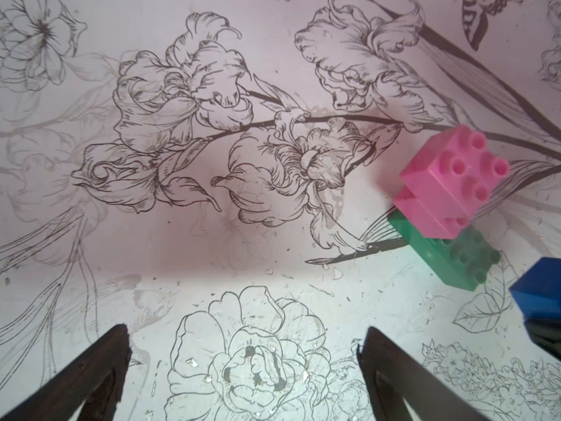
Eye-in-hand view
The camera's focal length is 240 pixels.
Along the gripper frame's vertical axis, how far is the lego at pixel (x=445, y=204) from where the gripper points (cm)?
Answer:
3.5 cm up
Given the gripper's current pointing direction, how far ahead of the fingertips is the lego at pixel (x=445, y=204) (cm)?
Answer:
4.5 cm
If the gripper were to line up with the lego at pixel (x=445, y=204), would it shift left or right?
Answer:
right
